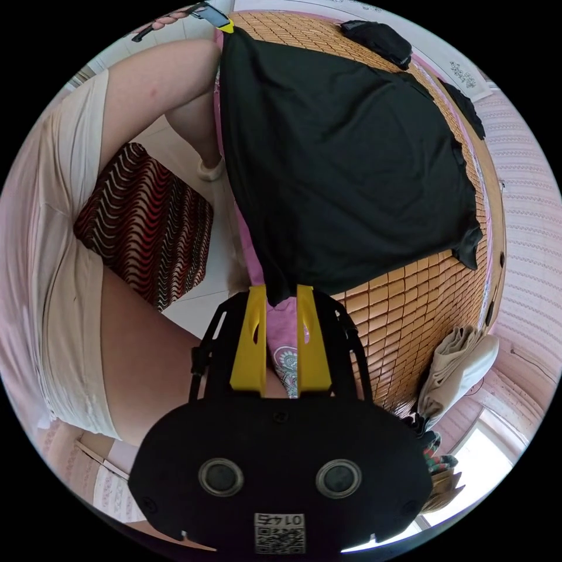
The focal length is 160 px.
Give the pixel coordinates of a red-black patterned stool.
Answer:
(146, 222)

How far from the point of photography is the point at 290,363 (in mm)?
369

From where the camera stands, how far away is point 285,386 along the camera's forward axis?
1.333 ft

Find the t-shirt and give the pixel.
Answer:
(345, 158)

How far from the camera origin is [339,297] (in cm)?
31.1

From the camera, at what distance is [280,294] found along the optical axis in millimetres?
274

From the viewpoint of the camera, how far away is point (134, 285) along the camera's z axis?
0.311 m
